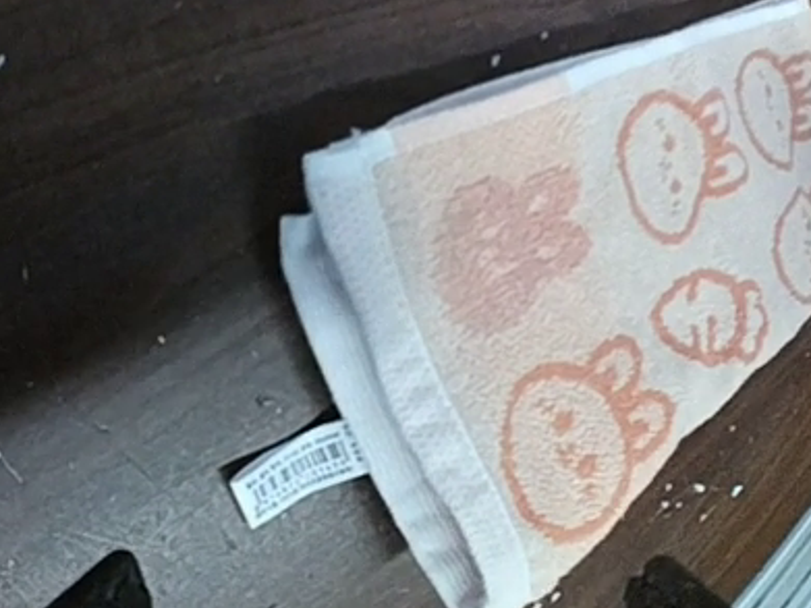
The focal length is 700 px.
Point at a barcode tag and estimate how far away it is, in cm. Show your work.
Position in the image: (320, 459)
Opposite edges: (236, 501), (356, 443)
Size in pixels = √((356 - 236)² + (501 - 443)²) = 133 px
Real size ≈ 3.3 cm
Depth = focal length · real size / size in pixels = 700 · 3.3 / 133 = 17.4 cm
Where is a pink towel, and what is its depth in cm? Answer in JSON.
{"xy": [542, 268], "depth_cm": 18.3}
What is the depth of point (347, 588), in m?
0.175
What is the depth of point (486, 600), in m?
0.157
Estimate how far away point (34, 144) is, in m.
0.135
